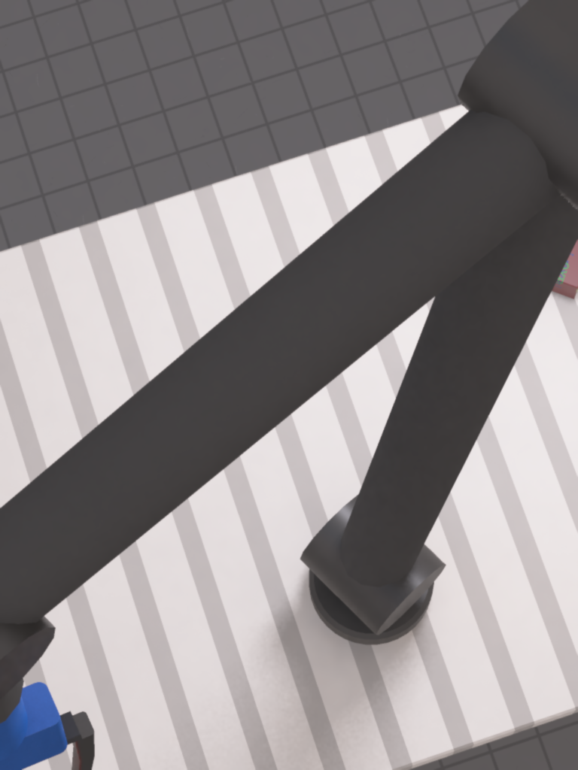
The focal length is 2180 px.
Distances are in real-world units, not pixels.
straight-line distance point (321, 402) to point (322, 530) = 0.6 ft
larger camera distance point (404, 478) or point (32, 671) = Point (32, 671)
true distance point (345, 601) to point (561, 289) = 1.1 ft
